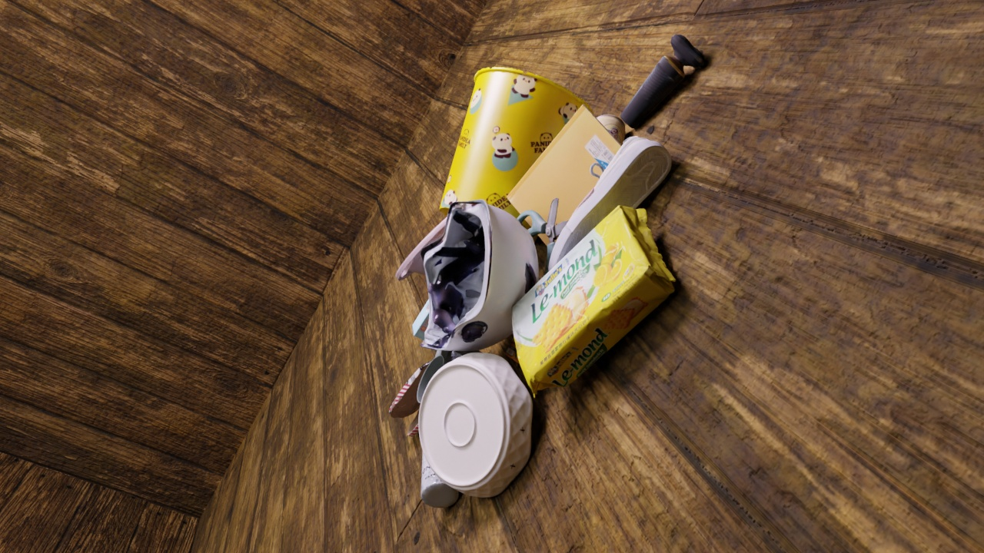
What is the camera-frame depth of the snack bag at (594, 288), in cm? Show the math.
Opposite edges: (518, 362), (654, 239)
Real size across the view ≈ 23.5 cm
Size in the image = √((654 - 518)² + (362 - 239)²) = 183 px
Focal length ≈ 710 px
Depth = focal length × real size / size in the image = 710 × 23.5 / 183 = 91.2 cm
